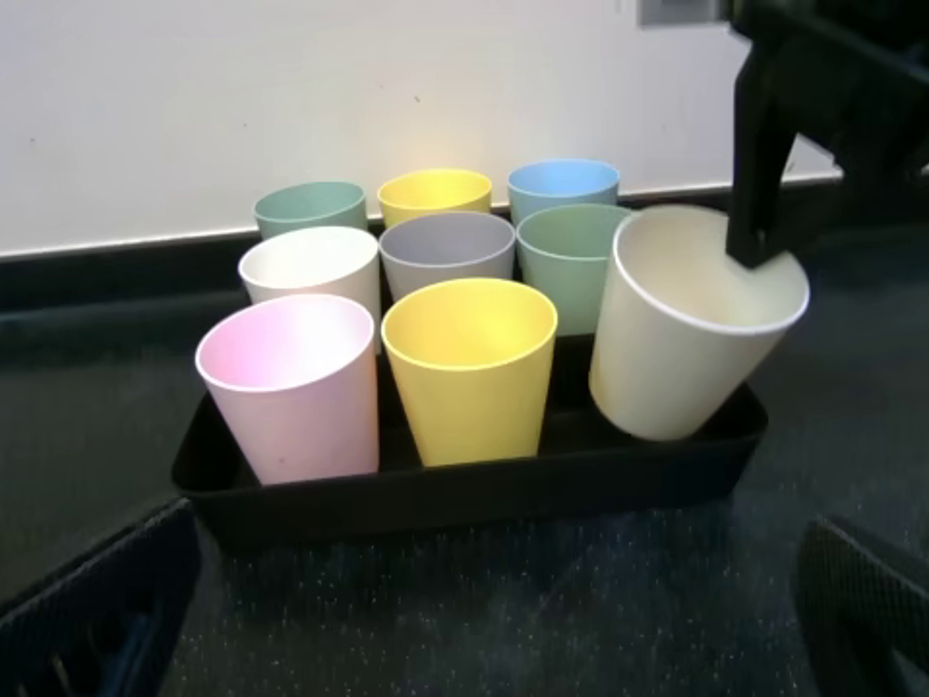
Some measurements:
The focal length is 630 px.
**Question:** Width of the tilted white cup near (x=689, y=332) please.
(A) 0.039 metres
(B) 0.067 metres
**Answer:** (B)

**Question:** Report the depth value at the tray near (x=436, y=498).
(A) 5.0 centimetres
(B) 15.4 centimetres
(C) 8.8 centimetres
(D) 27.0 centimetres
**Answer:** (D)

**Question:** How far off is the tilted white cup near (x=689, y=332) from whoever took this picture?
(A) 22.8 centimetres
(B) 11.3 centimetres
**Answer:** (A)

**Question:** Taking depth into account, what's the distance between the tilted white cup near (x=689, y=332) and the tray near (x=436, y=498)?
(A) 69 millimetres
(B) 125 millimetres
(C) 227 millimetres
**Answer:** (B)

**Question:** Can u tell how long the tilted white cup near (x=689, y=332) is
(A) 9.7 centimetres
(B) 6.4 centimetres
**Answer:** (A)

